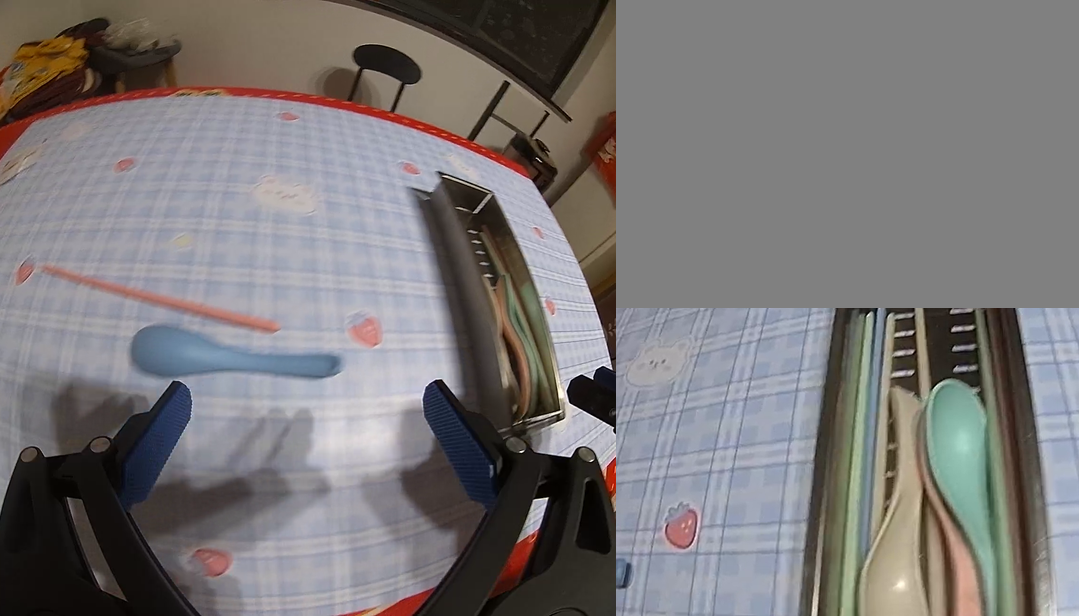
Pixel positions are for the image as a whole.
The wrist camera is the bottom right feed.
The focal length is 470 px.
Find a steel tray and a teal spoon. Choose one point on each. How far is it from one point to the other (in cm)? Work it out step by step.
Steel tray: at (1036, 519), depth ≈ 17.4 cm
Teal spoon: at (956, 442), depth ≈ 21.3 cm
Offset in the image plane ≈ 4.2 cm
Depth offset = 21.3 - 17.4 = 3.9 cm
Distance = √(offset in the image plane² + depth offset²) = √(4.2² + 3.9²) = 5.7 cm
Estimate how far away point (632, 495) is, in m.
0.274
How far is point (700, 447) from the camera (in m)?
0.276
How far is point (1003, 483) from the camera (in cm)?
20.3
